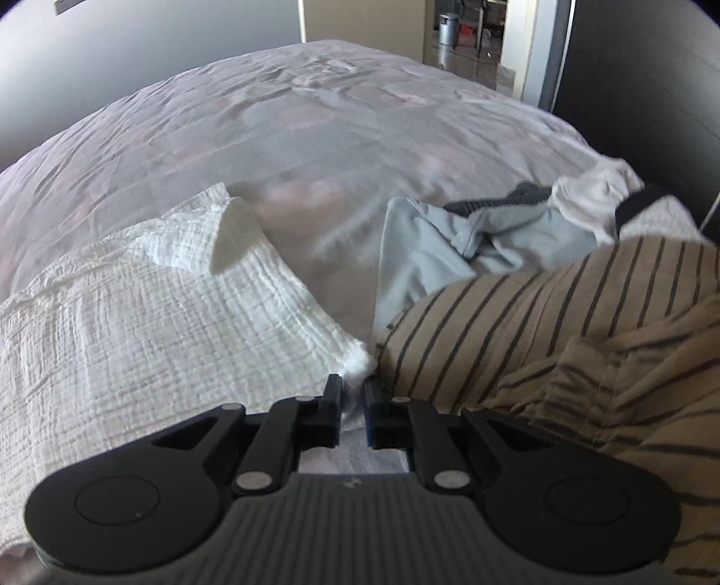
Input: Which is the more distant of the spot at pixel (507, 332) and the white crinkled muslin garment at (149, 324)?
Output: white crinkled muslin garment at (149, 324)
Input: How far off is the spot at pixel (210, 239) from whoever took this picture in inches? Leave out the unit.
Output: 8.7
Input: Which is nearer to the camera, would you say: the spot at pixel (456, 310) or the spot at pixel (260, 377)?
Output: spot at pixel (456, 310)
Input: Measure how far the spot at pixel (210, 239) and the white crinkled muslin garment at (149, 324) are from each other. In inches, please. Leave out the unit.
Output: 2.9
